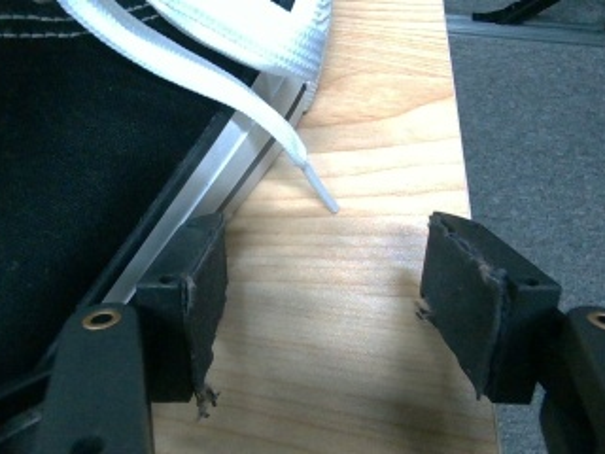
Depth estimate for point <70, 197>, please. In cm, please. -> about 7.0 cm
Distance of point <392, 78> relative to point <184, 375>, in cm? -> about 12.8 cm
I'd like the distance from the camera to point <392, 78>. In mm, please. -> about 152 mm
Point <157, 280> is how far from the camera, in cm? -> about 6.2 cm
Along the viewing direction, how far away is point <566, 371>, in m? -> about 0.063 m
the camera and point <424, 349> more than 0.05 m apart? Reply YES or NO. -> YES
